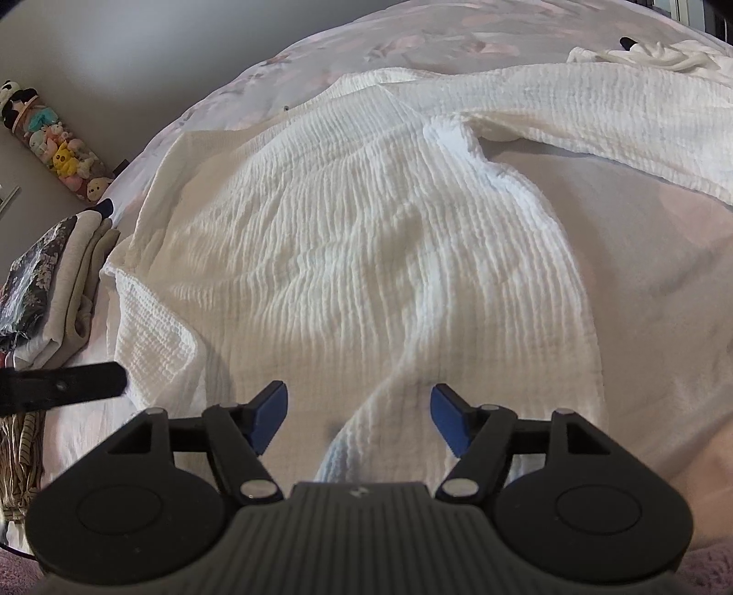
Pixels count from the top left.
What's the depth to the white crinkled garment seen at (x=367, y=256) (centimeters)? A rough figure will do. 23 centimeters
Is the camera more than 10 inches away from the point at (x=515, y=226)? no
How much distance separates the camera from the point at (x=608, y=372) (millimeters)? 136 millimeters
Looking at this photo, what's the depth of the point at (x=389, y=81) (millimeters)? 352 millimeters
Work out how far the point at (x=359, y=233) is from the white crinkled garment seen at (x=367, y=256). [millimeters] 22 millimeters
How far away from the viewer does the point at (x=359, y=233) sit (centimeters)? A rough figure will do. 24 centimeters
